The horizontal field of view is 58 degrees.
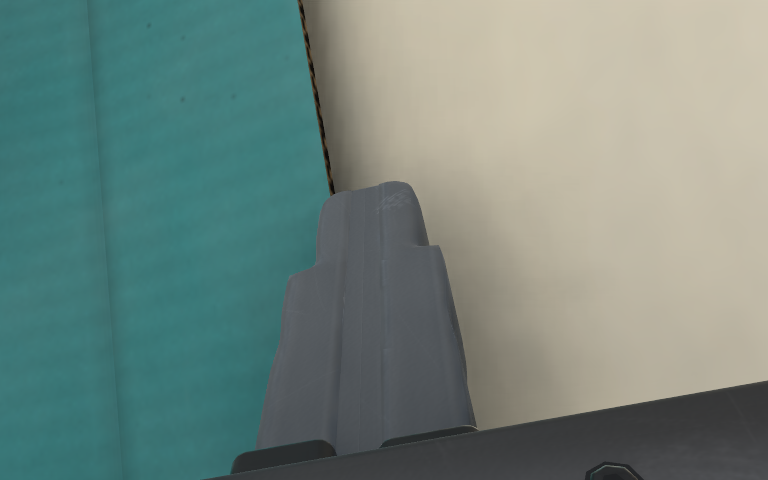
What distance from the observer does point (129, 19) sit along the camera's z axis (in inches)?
7.30

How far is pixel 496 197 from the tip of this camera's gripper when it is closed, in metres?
0.032

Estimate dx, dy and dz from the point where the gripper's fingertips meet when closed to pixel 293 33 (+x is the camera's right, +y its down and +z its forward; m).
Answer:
(-0.020, -0.046, 0.011)

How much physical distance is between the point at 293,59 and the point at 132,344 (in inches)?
3.04

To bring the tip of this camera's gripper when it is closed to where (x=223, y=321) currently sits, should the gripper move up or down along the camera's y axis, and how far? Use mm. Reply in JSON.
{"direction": "down", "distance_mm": 21}

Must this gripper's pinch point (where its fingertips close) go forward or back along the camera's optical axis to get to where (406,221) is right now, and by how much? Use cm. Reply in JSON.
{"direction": "back", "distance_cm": 2.2}

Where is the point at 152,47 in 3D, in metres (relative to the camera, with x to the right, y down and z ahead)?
(-0.060, -0.050, 0.180)

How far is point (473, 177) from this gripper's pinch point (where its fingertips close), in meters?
0.030

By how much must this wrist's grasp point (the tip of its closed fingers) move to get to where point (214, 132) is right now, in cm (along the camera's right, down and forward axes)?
(-3.9, -2.3, 1.5)

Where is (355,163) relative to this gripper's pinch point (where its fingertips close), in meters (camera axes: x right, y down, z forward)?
(-0.005, -0.016, 0.021)

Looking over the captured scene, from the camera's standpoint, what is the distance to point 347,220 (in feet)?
0.443

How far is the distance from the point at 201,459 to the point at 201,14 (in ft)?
0.353

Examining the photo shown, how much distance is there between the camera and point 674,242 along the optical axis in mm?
158

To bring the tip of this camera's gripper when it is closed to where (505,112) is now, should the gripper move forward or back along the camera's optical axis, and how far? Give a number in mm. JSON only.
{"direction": "forward", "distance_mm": 18}

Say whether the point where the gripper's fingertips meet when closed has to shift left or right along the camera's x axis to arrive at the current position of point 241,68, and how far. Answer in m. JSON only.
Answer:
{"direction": "left", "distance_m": 0.033}

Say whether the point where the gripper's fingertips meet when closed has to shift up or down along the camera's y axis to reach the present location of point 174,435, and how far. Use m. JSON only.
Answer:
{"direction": "down", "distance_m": 0.047}

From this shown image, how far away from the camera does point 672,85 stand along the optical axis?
16.7 cm

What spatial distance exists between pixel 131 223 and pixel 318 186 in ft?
0.170

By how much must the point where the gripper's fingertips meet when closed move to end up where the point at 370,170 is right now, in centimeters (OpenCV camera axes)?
(-0.2, -1.4, 2.0)

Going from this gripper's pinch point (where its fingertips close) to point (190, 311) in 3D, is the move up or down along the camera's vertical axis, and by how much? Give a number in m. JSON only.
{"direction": "down", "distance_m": 0.019}
